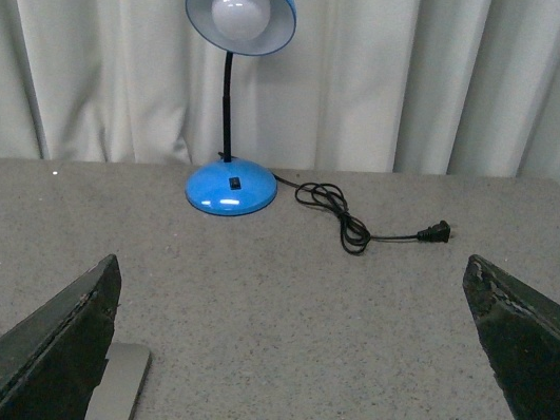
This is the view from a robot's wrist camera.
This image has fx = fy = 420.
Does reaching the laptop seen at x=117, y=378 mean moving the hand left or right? Left
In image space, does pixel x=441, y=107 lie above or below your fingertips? Above
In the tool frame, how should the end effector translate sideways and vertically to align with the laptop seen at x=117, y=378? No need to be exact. Left: 13 centimetres / down: 27 centimetres
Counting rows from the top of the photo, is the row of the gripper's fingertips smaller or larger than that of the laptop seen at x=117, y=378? Smaller
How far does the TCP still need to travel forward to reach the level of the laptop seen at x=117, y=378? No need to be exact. 15 centimetres
